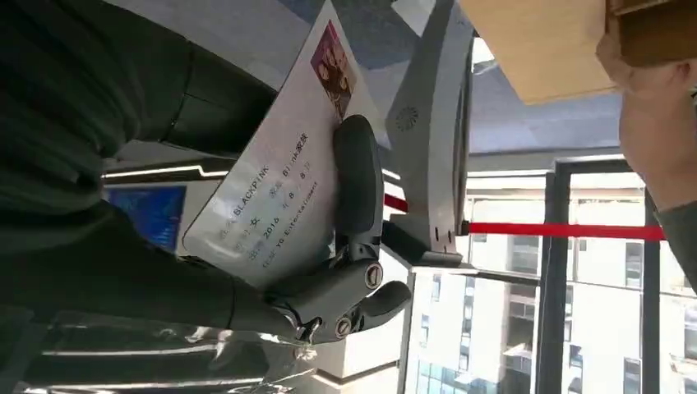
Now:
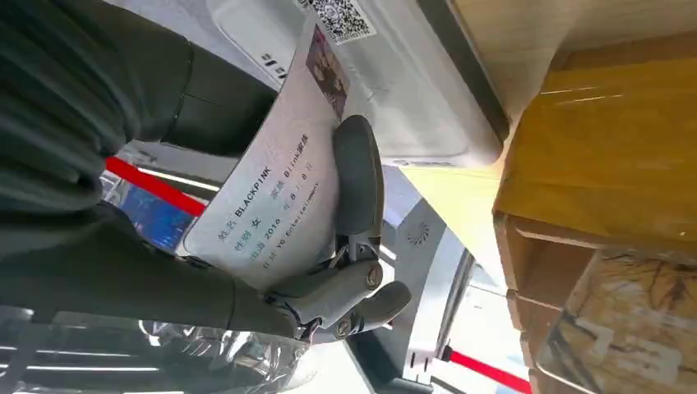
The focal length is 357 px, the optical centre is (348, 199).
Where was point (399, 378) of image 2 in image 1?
[429, 252]
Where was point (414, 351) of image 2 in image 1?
[436, 226]
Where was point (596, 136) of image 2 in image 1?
out of view
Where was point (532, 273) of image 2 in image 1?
out of view
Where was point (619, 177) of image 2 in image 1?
out of view
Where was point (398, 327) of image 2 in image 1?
[414, 210]
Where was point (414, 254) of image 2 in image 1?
[409, 139]
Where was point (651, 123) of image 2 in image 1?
out of view
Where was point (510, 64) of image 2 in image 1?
out of view
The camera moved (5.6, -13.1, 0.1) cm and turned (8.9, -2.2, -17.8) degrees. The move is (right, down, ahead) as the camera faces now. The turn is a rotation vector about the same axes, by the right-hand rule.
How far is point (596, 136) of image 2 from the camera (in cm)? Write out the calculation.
In image 1: out of view, so can't triangulate
Estimated depth ≈ 10.0 cm
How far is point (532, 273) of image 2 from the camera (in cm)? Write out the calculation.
In image 1: out of view, so can't triangulate
Estimated depth ≈ 12.1 cm
